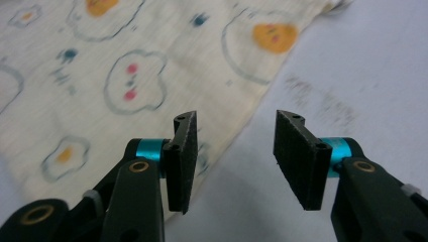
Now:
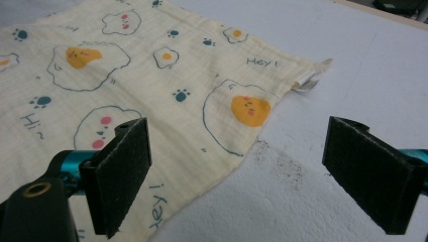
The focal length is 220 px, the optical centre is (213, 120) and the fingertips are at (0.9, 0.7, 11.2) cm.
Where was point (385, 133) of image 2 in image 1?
out of view
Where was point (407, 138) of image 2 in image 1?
out of view
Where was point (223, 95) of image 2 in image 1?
[243, 24]
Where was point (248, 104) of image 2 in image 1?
[272, 31]
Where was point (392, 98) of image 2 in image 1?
out of view
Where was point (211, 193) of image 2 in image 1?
[247, 127]
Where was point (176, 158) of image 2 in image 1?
[205, 95]
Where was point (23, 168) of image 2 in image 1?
[61, 123]
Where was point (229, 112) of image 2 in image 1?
[250, 41]
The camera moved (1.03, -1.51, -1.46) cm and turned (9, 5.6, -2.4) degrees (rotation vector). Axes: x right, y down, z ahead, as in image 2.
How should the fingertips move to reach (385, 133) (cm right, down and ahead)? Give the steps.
In image 1: out of view, so can't triangulate
Estimated depth ~ 18.1 cm
Right of the camera = (x - centre x) * depth / focal length = (385 - 213) * 18.1 / 220 = 14.2 cm
Down from the camera = (y - centre y) * depth / focal length = (133 - 120) * 18.1 / 220 = 1.1 cm
Offset = (right, down, depth) - fingertips = (14.2, 1.1, 18.1) - (0.9, 0.7, 11.2) = (13.3, 0.4, 6.9) cm
Between the fingers? no
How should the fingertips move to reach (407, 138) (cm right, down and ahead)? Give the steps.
In image 1: out of view, so can't triangulate
Estimated depth ~ 17.9 cm
Right of the camera = (x - centre x) * depth / focal length = (407 - 213) * 17.9 / 220 = 15.8 cm
Down from the camera = (y - centre y) * depth / focal length = (138 - 120) * 17.9 / 220 = 1.5 cm
Offset = (right, down, depth) - fingertips = (15.8, 1.5, 17.9) - (0.9, 0.7, 11.2) = (14.9, 0.8, 6.7) cm
Between the fingers? no
